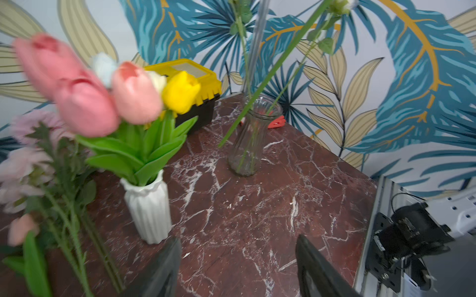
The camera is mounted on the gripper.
- planar TCP move to the yellow tulip @ 181,91: 0.061 meters left, 0.058 meters up
- L/R offset from the gripper to the white vase: 0.136 meters left
- end effector approach offset of the yellow tulip @ 181,91: 0.123 meters
